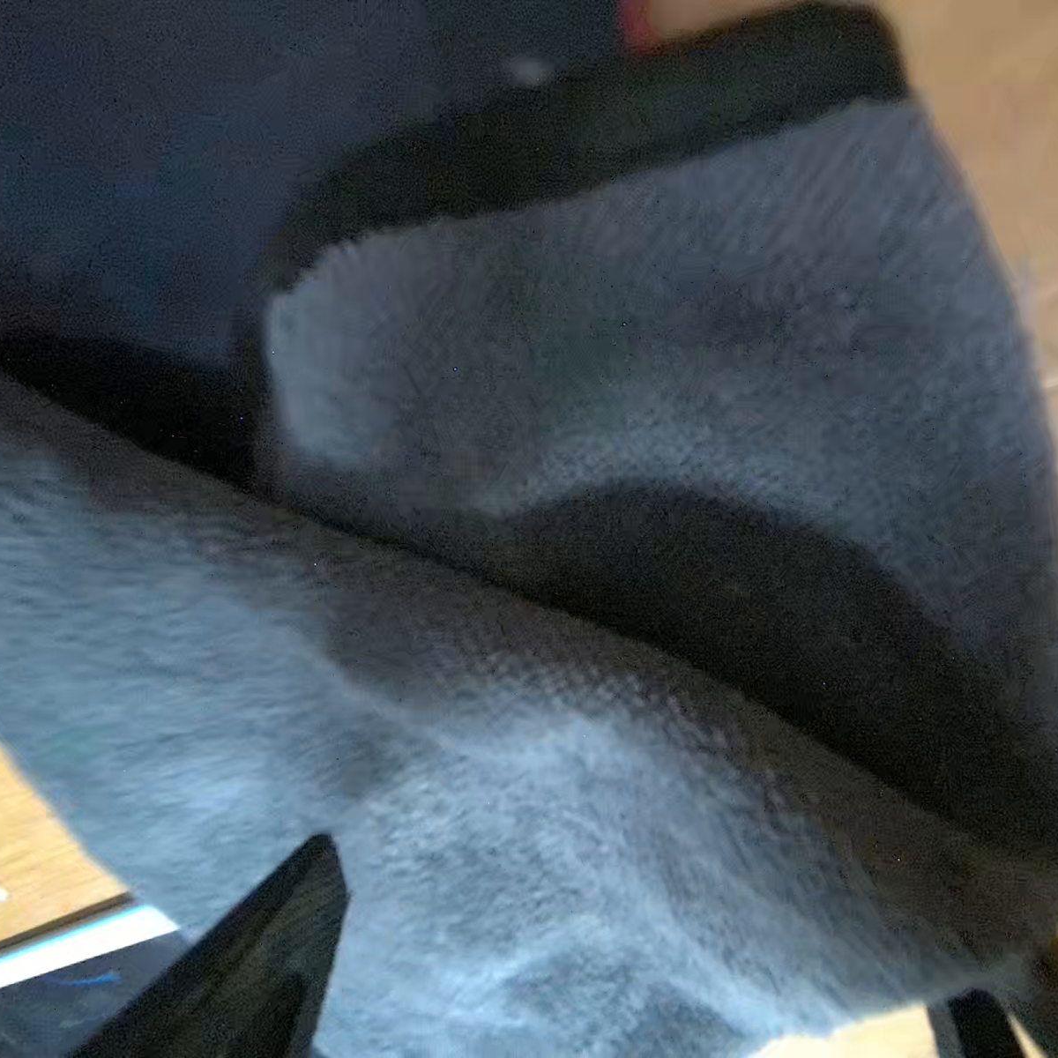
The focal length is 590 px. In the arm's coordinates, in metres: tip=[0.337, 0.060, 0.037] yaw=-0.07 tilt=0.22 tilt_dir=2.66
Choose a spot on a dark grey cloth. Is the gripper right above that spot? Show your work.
Dark grey cloth: at (622, 622)
Spot straight below the gripper: (629, 741)
Gap right in the picture ~ 0.000 m
Gap up in the picture ~ 0.031 m
Picture right, in the arm's axes = (cos(yaw), sin(yaw)) = (cos(-0.07), sin(-0.07)) = (0.998, -0.070)
Picture up, in the arm's axes = (-sin(yaw), cos(yaw)) = (0.070, 0.998)
Move = gap right * picture right + gap up * picture up = 0.000 * (0.998, -0.070) + 0.031 * (0.070, 0.998) = (0.002, 0.031) m
Target = tip + move = (0.337, 0.060) + (0.002, 0.031) = (0.339, 0.091) m
Length of the move = sqrt(0.002**2 + 0.031**2) = 0.031 m
Lined up (within 0.02 m)? 0.031 >= 0.02, so no
